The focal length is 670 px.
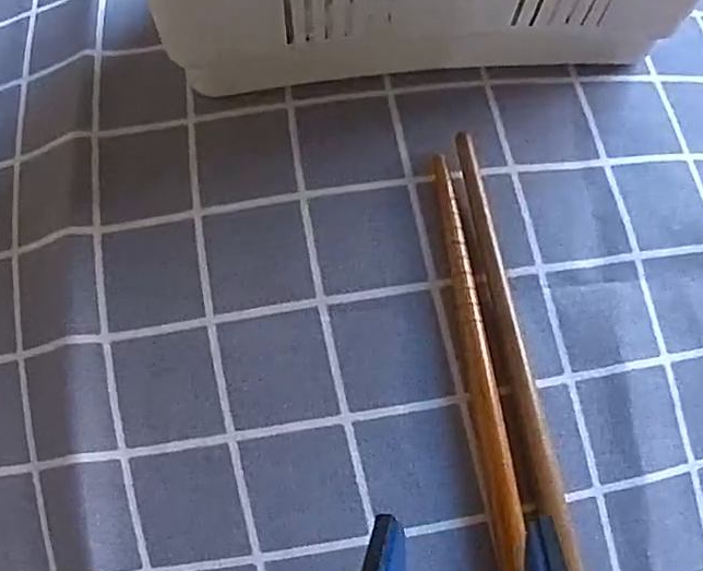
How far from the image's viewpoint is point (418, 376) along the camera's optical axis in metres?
0.151

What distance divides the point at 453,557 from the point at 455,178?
9.1cm

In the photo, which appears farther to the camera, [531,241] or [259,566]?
[531,241]

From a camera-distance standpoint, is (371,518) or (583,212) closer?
(371,518)

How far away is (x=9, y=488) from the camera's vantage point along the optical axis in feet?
0.469

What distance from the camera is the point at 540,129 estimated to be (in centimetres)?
17.1

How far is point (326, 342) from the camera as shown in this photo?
0.153 meters

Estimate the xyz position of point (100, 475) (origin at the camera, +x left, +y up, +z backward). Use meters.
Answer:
(0.059, -0.042, -0.144)

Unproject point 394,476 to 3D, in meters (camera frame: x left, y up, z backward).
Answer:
(-0.009, -0.042, -0.144)

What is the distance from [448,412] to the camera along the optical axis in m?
0.148

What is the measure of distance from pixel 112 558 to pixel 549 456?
103mm

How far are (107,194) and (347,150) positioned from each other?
63 mm

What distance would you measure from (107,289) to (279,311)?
4.4 centimetres

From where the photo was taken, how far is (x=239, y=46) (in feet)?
0.496

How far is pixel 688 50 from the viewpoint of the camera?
0.182 metres

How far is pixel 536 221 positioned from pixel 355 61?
61 mm

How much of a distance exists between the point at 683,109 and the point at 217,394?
0.490 ft

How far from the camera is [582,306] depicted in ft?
0.511

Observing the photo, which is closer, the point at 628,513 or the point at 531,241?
the point at 628,513

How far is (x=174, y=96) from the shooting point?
17.4cm

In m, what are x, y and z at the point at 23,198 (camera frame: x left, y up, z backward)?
(0.089, 0.025, -0.166)
